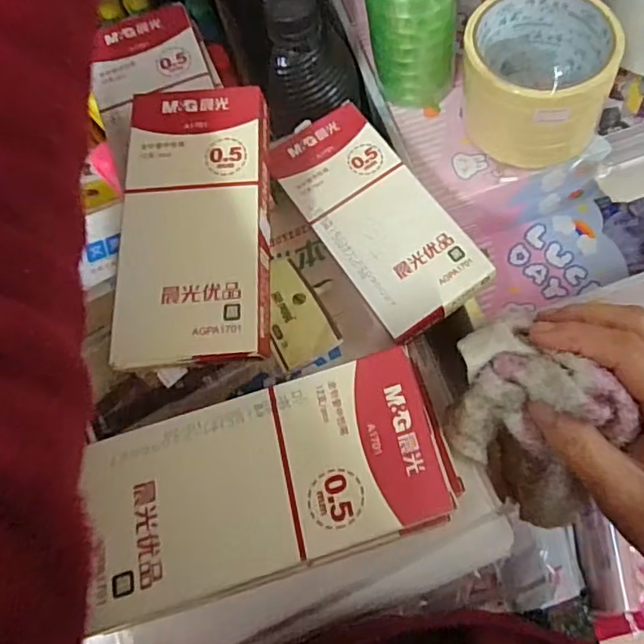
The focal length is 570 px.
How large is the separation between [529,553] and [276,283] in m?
0.378

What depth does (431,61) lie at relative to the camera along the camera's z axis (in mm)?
340

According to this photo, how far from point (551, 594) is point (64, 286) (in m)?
0.492

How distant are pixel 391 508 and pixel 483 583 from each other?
0.373 m

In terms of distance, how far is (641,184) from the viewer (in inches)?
14.09

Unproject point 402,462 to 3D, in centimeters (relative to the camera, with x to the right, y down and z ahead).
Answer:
(3.3, 5.4, 23.2)

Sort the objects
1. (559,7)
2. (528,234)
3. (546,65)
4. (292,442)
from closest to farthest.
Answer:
(292,442) → (559,7) → (546,65) → (528,234)

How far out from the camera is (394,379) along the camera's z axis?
243 mm

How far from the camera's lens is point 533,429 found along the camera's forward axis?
0.885 ft

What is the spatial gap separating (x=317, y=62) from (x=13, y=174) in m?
0.220

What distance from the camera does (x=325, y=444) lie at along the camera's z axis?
241 mm

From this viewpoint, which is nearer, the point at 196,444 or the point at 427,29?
the point at 196,444

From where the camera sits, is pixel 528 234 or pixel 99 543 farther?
pixel 528 234

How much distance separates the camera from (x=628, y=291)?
306 millimetres

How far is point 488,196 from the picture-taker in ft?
1.142

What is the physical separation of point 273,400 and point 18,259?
0.108 m

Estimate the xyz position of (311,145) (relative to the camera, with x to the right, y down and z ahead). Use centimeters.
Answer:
(-0.6, -11.0, 34.5)

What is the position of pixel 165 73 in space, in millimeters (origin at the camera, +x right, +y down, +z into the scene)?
(-94, -152, 342)

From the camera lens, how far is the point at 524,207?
0.376 metres

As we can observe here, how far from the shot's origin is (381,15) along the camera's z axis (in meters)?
0.314

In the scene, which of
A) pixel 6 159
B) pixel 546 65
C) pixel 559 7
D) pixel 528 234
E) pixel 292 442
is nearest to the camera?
pixel 6 159

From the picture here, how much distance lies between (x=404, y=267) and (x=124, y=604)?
18.9cm
